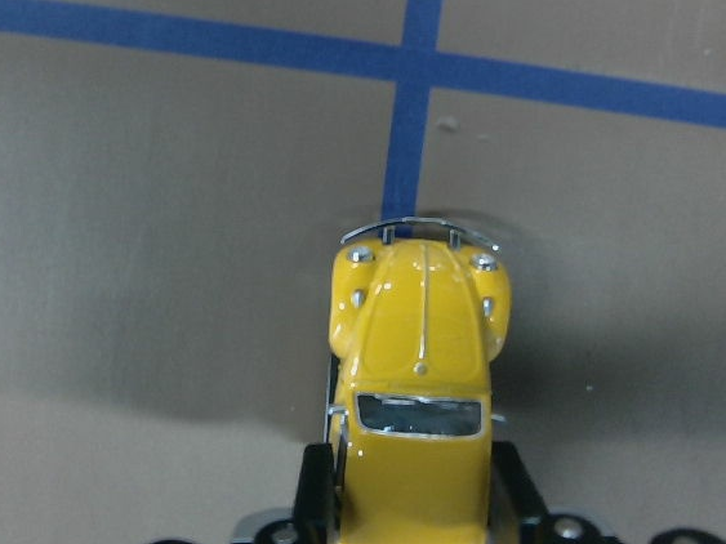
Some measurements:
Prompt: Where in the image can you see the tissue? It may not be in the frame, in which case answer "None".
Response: None

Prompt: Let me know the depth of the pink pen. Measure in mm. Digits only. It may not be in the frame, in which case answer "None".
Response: None

